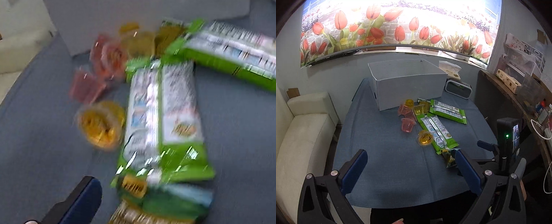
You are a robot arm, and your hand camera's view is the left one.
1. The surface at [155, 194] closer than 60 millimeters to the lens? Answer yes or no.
No
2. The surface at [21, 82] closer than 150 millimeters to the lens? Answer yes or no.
No
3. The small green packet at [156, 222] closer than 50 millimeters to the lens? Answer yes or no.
No
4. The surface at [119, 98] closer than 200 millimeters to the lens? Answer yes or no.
No
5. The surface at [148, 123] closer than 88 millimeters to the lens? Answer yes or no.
No
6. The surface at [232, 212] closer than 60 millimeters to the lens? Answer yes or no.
No
